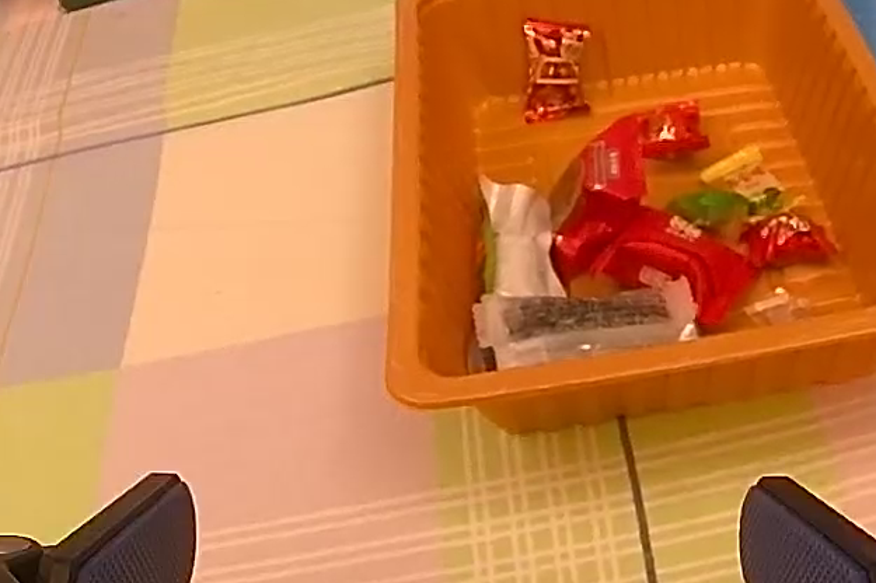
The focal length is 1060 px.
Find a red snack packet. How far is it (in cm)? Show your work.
Position in the image: (552, 45)
Edge pixels: (557, 21), (557, 118)
Apparent size = 118 − 21 = 97 px
Actual size ≈ 5.1 cm
Depth = focal length × actual size / apparent size = 1060 × 5.1 / 97 = 55.7 cm
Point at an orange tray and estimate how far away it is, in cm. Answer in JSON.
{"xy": [739, 27], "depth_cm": 55.0}
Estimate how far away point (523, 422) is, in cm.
40.3
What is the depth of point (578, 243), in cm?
45.9
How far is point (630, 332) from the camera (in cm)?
40.5
